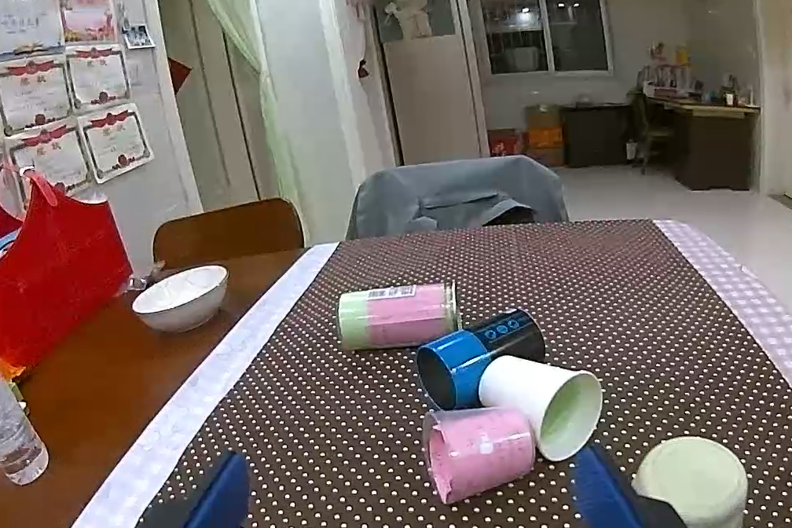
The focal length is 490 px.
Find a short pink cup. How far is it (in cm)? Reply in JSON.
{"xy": [477, 451], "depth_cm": 31.7}
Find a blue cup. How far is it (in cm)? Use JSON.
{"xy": [451, 362], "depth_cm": 40.5}
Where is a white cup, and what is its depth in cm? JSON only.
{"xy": [573, 408], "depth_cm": 37.7}
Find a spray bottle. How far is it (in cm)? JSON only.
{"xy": [23, 444], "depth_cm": 41.2}
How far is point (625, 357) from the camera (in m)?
0.463
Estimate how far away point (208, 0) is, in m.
1.557
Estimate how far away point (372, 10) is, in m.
3.184
